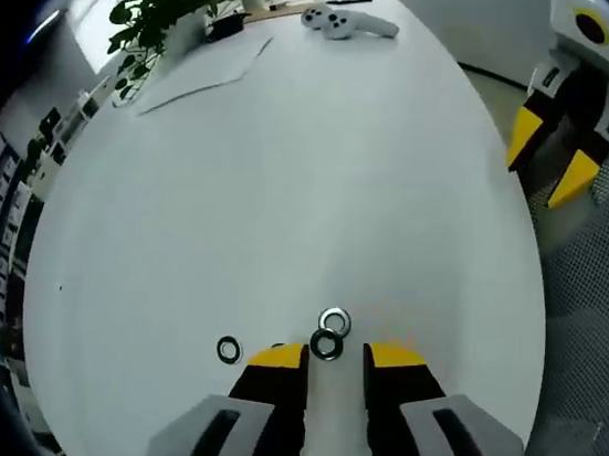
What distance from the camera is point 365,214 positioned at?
155 mm

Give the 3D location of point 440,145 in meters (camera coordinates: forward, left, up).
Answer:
(0.170, -0.116, 0.075)

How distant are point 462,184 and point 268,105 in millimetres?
211

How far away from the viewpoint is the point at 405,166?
16.6 centimetres

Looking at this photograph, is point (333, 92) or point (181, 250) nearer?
point (181, 250)

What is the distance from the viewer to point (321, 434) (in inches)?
3.96

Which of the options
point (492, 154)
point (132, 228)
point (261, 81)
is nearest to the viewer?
point (492, 154)

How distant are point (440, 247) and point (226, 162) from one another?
0.631 feet

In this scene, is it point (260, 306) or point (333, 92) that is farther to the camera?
point (333, 92)

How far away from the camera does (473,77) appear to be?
50.80 inches

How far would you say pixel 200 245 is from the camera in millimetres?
172

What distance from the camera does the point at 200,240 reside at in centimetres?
17.4

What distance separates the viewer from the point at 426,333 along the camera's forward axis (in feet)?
0.378

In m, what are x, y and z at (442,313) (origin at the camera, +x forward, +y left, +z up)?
(0.118, -0.084, -0.052)

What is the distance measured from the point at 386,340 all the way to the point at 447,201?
108mm

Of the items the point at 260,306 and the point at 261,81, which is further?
the point at 261,81

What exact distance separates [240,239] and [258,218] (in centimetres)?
2.0

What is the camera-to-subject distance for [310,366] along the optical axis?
12.2 cm

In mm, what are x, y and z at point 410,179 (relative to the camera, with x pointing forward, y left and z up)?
(160, -79, 38)

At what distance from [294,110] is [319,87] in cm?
5.0

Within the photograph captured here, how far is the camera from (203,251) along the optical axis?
0.554 feet

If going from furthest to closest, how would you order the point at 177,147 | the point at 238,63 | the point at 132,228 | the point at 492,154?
the point at 238,63 → the point at 177,147 → the point at 132,228 → the point at 492,154

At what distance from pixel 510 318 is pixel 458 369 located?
0.172 ft
